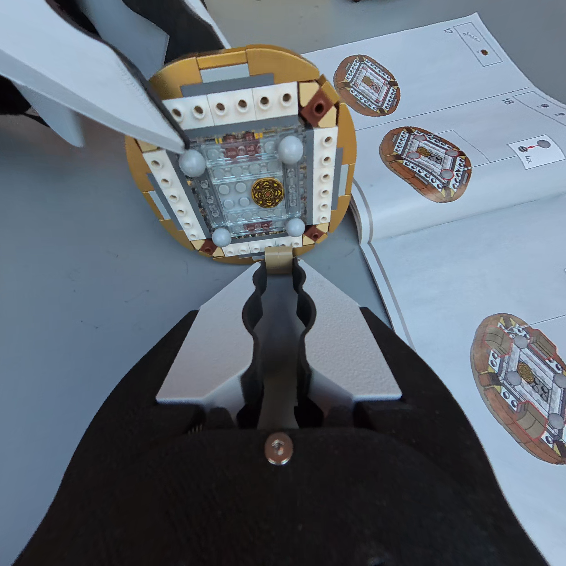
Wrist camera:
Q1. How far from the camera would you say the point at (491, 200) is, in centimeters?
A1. 15.1 centimeters

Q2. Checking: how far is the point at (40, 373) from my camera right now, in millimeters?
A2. 143 millimeters

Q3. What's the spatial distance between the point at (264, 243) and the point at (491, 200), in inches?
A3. 5.8 inches

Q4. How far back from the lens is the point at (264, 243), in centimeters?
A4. 14.2 centimeters

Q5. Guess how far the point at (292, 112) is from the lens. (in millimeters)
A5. 96 millimeters

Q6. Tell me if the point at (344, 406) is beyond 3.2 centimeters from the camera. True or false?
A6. true

